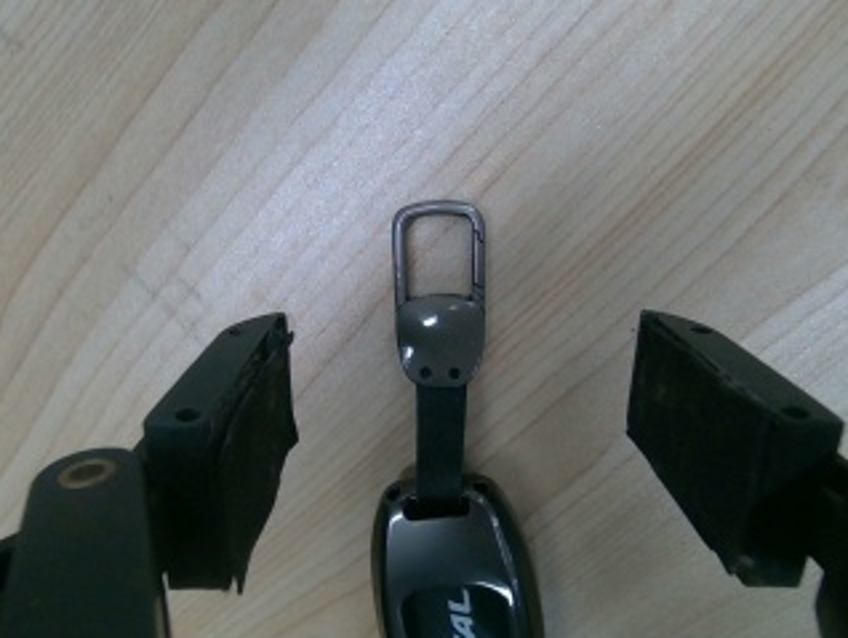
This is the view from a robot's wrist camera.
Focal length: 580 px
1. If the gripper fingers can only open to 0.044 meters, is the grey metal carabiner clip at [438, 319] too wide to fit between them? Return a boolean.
false
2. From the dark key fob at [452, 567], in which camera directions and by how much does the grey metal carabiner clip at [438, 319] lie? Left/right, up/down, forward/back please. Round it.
left by 0.00 meters, then up by 0.06 meters, then back by 0.00 meters
